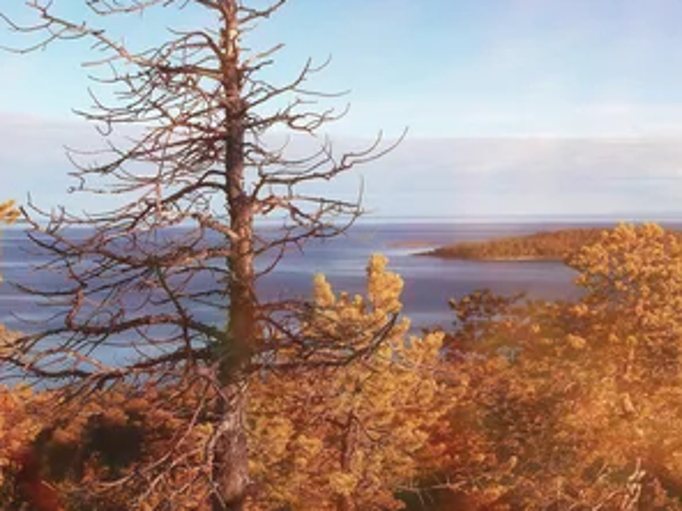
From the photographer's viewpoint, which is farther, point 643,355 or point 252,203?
point 643,355

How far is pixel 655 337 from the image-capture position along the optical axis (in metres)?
25.1

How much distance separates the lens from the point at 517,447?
2574cm

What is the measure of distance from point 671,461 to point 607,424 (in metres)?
2.71

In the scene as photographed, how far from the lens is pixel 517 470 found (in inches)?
1004

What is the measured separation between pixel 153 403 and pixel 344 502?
16149mm

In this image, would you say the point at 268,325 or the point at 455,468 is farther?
the point at 455,468

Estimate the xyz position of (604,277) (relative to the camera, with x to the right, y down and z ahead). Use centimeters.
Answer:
(858, 72, 2602)

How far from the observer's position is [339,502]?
25.9m

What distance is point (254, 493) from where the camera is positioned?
10.4 m

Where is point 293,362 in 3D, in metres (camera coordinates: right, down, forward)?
(-0.52, 1.26, 9.77)

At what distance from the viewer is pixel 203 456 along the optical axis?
10.3 m

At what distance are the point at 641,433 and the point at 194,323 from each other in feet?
64.0

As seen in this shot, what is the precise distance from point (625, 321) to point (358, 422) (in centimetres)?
1763

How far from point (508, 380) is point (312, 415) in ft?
57.0

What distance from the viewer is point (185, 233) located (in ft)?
32.7

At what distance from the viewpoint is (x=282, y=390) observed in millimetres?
11604

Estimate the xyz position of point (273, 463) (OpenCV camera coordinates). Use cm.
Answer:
(-180, 574, 2307)

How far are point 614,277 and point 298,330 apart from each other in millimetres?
18091

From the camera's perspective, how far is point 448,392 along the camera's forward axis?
29.2 metres

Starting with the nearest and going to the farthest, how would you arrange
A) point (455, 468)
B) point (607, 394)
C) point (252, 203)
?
1. point (252, 203)
2. point (607, 394)
3. point (455, 468)

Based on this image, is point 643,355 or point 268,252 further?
point 643,355

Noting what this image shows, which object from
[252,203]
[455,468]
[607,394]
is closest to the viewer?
[252,203]
